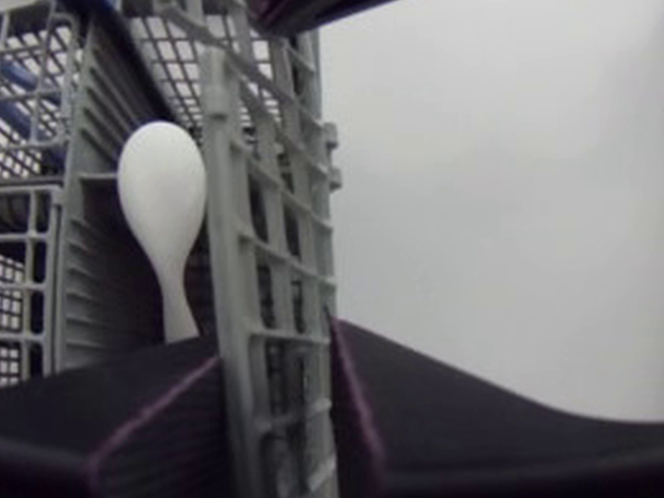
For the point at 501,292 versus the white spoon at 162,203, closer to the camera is the white spoon at 162,203.
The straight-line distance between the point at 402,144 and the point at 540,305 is eleven centimetres.
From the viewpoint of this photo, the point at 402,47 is thirty centimetres away.
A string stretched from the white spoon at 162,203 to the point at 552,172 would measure twenty centimetres.
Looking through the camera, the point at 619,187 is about twenty-eight centimetres away.
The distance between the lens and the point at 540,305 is twenty-seven centimetres.
